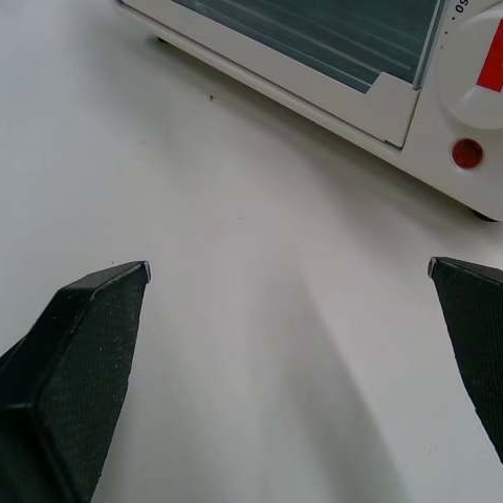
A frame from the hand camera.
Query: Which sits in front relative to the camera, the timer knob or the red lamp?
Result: timer knob
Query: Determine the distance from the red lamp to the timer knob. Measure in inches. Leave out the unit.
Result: 1.6
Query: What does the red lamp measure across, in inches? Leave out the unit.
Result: 0.5
